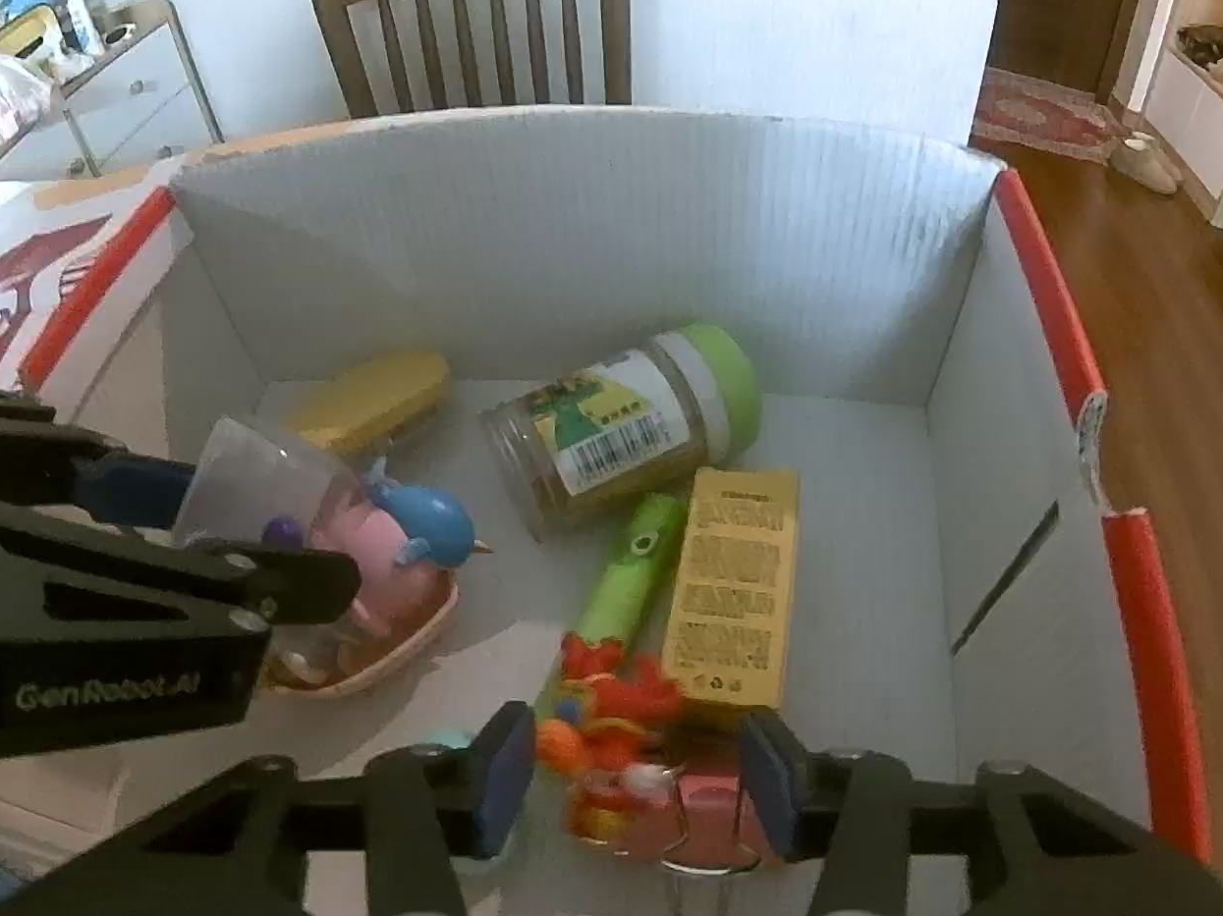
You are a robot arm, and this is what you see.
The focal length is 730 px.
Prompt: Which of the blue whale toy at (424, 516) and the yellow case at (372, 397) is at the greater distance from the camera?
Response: yellow case

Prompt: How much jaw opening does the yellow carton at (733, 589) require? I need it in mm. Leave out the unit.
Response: 32

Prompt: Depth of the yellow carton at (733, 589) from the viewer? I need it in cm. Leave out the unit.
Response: 19.1

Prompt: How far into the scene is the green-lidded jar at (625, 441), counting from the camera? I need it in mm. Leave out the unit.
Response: 210

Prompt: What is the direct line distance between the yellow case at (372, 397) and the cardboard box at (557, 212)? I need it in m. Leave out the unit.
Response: 0.089

